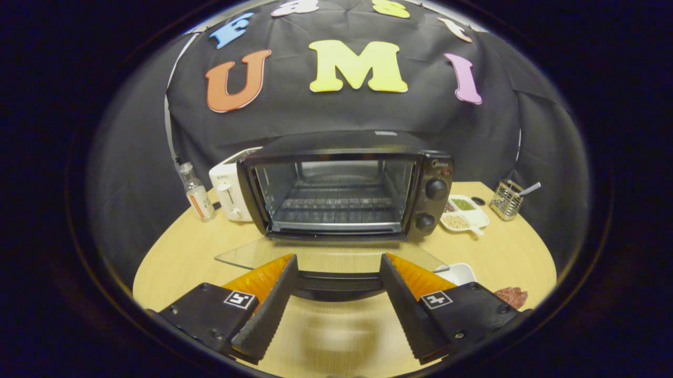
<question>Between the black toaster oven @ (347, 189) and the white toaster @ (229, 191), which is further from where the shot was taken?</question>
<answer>The black toaster oven</answer>
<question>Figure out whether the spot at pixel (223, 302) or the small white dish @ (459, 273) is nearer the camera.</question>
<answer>The spot at pixel (223, 302)</answer>
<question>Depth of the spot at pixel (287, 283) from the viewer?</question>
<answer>10.8 centimeters</answer>
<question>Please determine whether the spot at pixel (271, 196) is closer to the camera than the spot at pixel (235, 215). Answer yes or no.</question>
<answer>Yes</answer>
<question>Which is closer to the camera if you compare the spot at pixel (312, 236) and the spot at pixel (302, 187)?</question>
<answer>The spot at pixel (312, 236)</answer>
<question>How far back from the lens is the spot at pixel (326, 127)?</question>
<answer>53.9 centimeters</answer>
